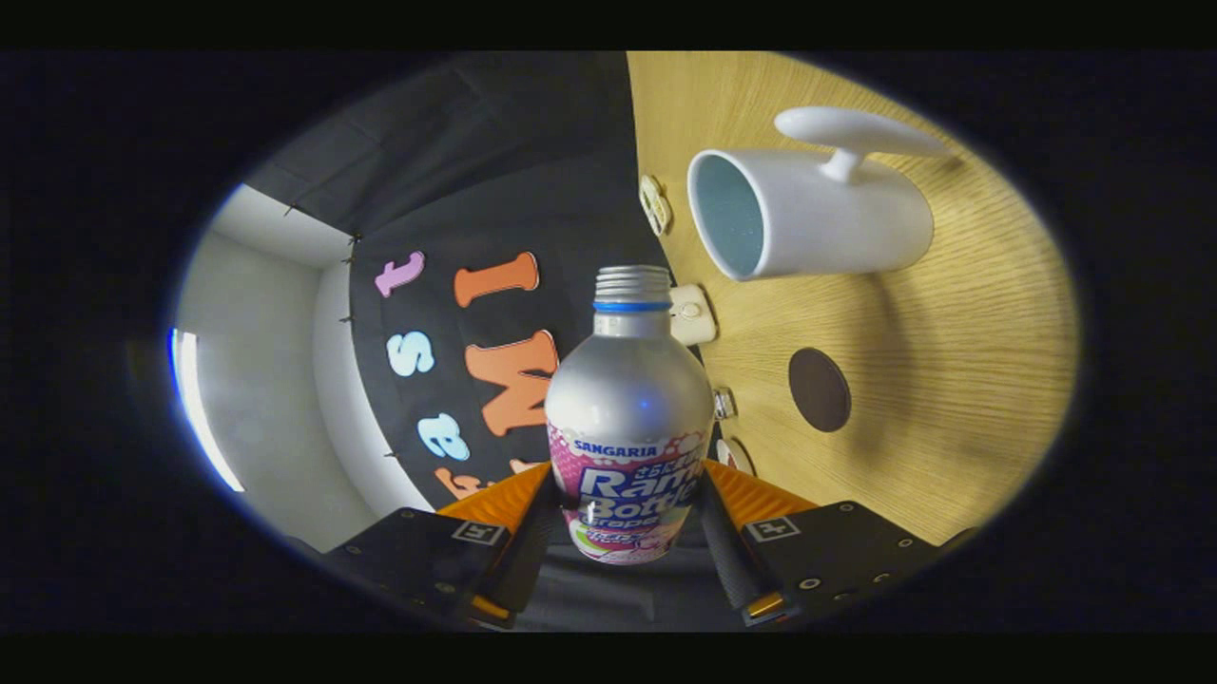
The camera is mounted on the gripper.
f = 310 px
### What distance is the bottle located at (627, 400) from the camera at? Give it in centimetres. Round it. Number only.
9

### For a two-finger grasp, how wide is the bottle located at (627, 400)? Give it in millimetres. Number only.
58

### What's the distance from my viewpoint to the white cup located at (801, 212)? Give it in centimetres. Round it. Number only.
10

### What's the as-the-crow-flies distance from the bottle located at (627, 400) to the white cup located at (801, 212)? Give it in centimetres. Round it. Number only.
11

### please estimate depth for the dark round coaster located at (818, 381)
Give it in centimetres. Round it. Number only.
25

